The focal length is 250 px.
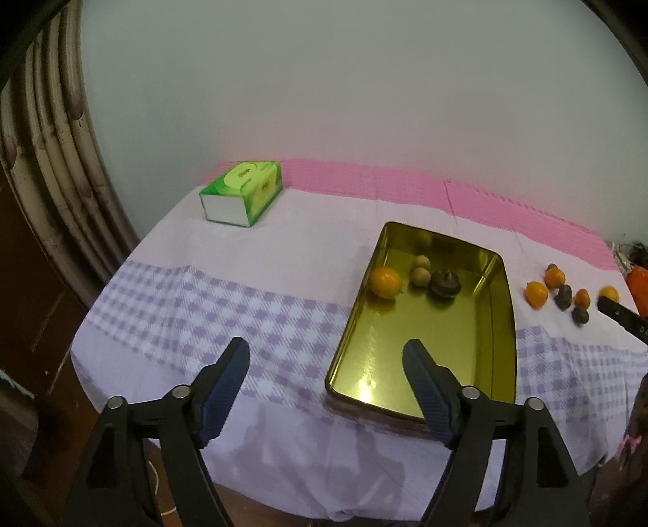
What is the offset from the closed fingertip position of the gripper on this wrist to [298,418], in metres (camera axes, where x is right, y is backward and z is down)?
(-0.022, -0.057, 0.089)

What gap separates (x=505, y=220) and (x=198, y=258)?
0.586 metres

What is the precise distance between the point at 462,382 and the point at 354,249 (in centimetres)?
22.8

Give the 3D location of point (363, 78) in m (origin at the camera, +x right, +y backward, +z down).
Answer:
(0.079, -0.390, -0.400)

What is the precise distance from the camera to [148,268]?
1.075 feet

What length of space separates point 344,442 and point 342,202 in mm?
377

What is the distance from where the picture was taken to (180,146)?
1.899 feet

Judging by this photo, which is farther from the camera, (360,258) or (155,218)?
(155,218)

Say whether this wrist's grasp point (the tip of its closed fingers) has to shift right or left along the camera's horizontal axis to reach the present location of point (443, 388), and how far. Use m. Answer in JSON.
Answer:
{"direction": "right", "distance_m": 0.042}

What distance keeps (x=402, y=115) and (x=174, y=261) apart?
1.691ft

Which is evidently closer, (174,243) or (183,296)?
(183,296)

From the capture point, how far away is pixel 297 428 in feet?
0.600

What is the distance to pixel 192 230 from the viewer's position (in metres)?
0.387

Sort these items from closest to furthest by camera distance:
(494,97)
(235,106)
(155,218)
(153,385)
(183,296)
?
(153,385), (183,296), (494,97), (235,106), (155,218)

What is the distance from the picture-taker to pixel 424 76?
35.4 centimetres

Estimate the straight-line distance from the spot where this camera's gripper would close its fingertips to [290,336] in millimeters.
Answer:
139

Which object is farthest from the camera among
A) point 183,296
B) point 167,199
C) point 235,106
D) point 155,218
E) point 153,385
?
point 155,218

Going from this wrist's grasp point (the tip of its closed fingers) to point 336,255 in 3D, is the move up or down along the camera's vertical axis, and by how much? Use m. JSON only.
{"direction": "up", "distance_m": 0.060}

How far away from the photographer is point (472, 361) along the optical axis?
23.3cm

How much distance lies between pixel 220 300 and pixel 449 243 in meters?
0.303

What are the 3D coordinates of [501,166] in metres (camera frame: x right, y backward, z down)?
(0.414, -0.435, -0.252)

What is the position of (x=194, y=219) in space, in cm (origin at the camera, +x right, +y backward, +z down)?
(-24.2, -40.8, -10.0)

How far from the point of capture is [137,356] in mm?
228

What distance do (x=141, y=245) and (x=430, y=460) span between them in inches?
20.75

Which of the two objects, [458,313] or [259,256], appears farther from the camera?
[259,256]

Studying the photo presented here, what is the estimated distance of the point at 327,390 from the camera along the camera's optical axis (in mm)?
179

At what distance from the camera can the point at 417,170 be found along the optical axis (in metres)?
0.516
